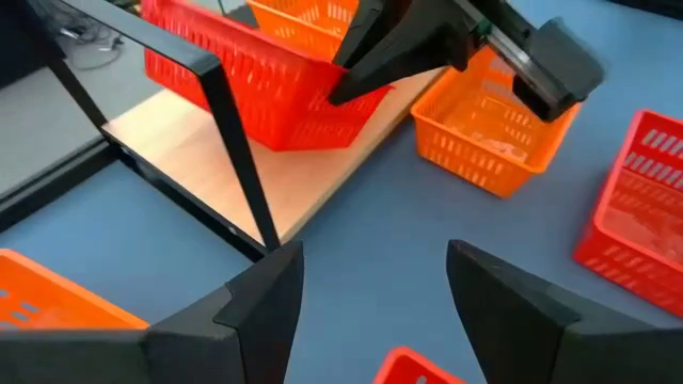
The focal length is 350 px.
[request] Range to point (319, 284) in inches?
[reply] 10.2 inches.
[request] If you stretched a string from point (620, 283) straight to point (661, 85), how long would it be in inches?
[reply] 11.8 inches.
[request] Check whether the distance from the camera to point (327, 187) exceeds 4 inches. (Y/N)
[reply] Y.
[request] Guess how far point (548, 70) is from the lens. (in inches)
[reply] 5.7 inches.
[request] Determine whether point (639, 255) is positioned at a distance of less than 3.4 inches from the camera. (Y/N)
[reply] N.
[request] I'd like to know the distance between point (319, 284) and point (486, 113). (in inches)
[reply] 9.9 inches.
[request] How far is point (486, 113) from me, looking through this camera in inches?
[reply] 14.3 inches.
[request] How far away does point (620, 283) sit from the point where this was shot in inches?
[reply] 9.8 inches.
